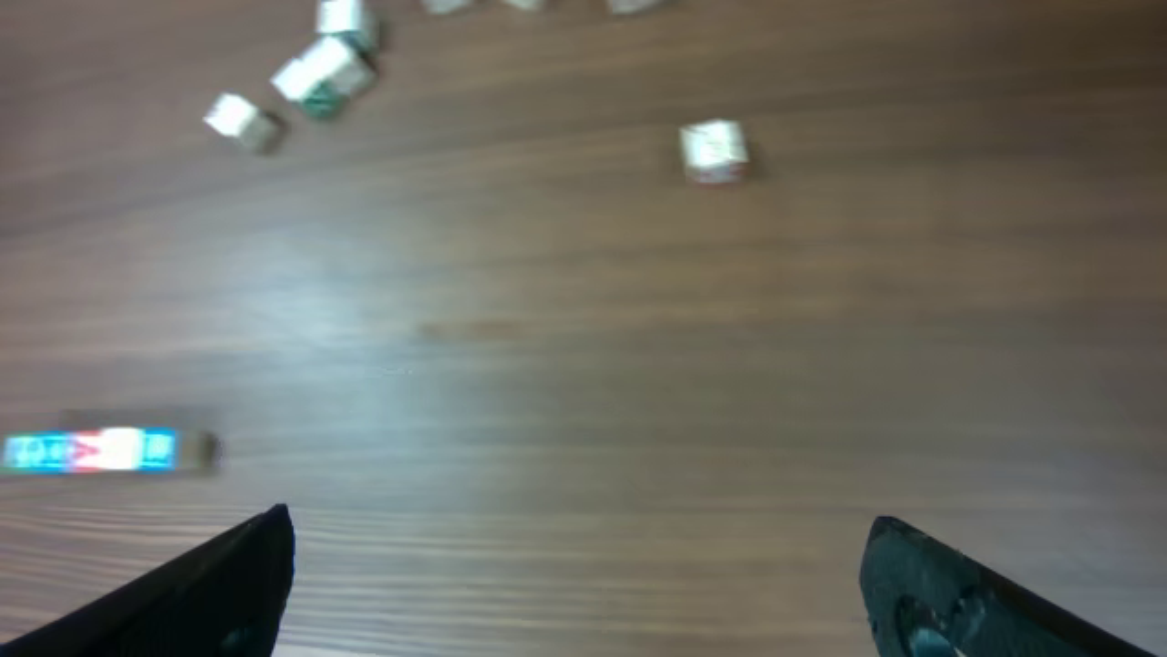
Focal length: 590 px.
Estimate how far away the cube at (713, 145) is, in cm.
40.0
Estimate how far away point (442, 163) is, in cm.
46.8
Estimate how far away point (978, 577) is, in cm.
7.1
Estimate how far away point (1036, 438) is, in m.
0.353
